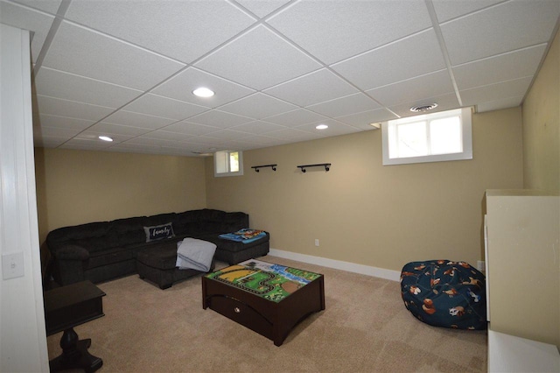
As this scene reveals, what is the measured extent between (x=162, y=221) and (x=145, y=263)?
152 centimetres

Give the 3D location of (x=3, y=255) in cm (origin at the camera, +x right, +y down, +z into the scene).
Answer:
(-129, 32, 115)

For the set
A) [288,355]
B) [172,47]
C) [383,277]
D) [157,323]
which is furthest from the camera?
[383,277]

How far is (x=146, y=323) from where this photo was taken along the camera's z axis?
9.01 feet

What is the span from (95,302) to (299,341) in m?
1.81

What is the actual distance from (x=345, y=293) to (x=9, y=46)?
12.1 ft

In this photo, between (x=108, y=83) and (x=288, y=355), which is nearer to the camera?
(x=108, y=83)

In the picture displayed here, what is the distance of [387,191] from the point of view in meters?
3.72

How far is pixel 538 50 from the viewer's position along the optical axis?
5.02 ft

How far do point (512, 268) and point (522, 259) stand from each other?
0.08 metres

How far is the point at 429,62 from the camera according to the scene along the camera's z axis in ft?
5.49

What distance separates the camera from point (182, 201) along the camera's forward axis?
6.30 meters

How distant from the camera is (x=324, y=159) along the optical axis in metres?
4.36

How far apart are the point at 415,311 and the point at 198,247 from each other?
10.0 feet

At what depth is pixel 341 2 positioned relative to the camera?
3.60 ft

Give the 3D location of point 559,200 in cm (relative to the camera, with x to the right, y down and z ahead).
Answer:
(152, 8, 134)

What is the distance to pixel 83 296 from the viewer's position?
79.8 inches

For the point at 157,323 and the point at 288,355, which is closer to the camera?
the point at 288,355

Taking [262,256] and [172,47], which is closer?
[172,47]

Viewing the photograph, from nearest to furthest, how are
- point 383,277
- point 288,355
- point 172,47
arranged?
point 172,47 < point 288,355 < point 383,277

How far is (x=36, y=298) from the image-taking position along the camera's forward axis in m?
1.24

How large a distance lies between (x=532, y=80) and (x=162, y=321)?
423cm

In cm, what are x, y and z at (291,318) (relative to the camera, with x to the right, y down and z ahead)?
(12, 133, 248)
